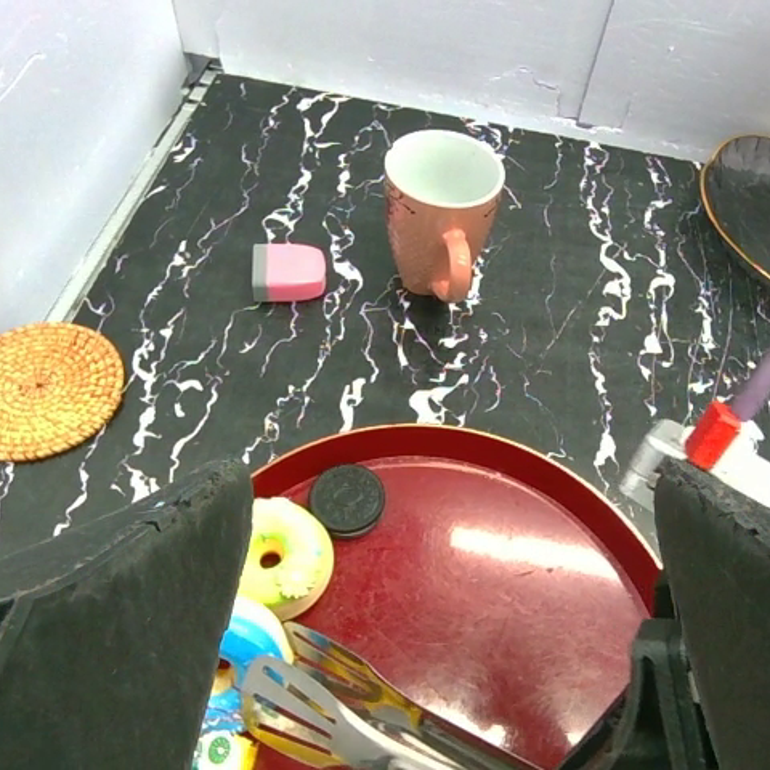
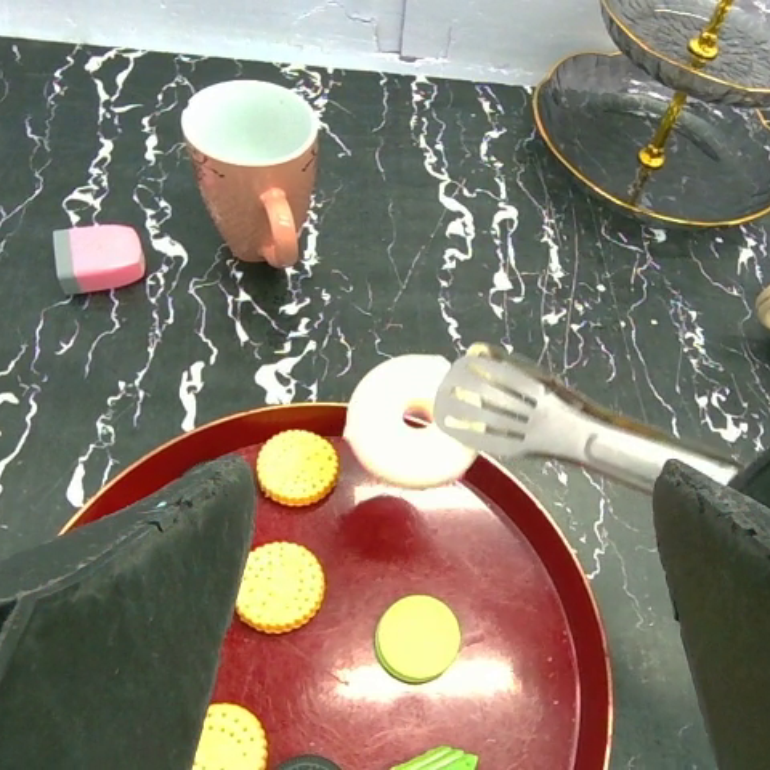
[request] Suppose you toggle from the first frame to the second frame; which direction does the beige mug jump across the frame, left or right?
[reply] Left.
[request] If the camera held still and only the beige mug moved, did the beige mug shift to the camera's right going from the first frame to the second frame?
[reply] No.
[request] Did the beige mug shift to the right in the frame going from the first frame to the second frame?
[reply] No.
